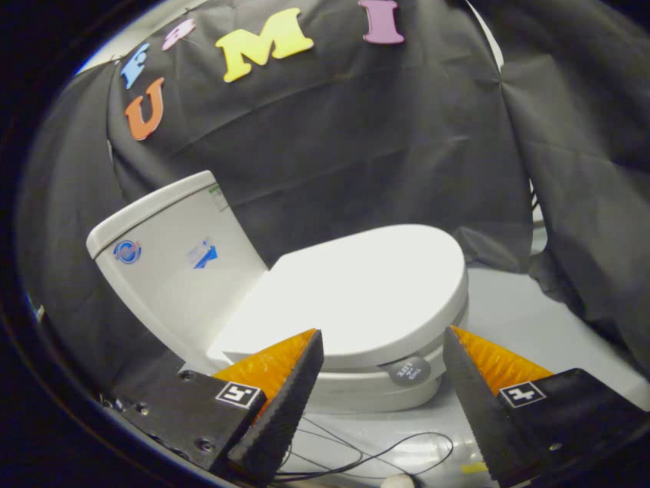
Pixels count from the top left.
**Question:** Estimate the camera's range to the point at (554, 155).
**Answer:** 0.391 metres.

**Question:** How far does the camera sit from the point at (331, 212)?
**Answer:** Approximately 1.098 metres.

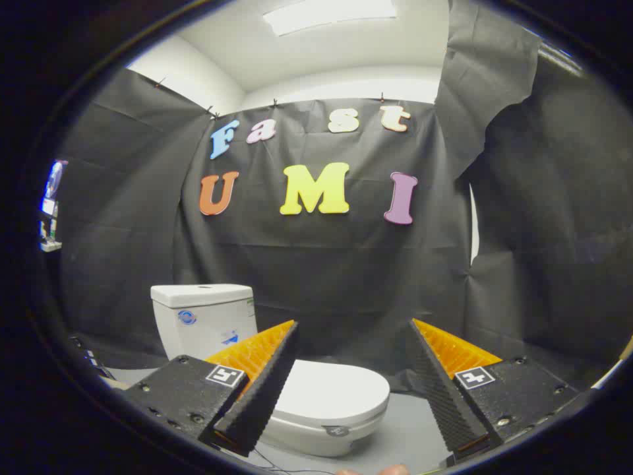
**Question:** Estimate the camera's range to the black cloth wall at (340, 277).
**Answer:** 1.109 metres.

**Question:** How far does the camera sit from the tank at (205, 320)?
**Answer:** Approximately 0.510 metres.

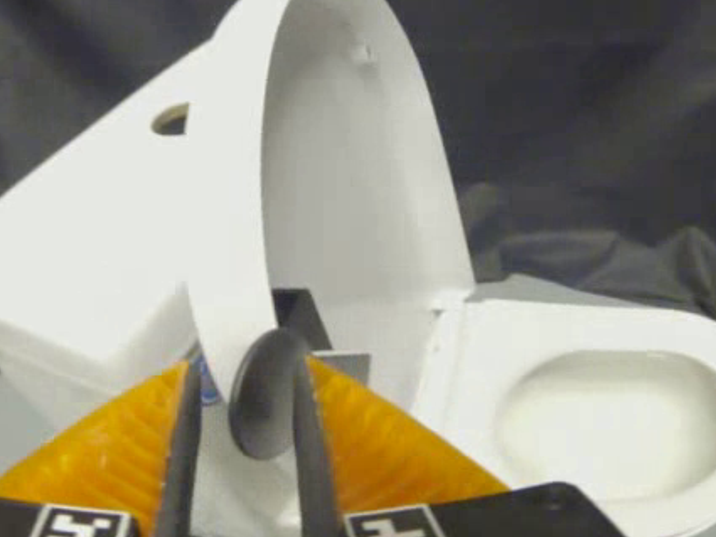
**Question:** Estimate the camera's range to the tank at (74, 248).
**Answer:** 0.206 metres.

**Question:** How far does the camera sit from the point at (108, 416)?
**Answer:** Approximately 0.114 metres.

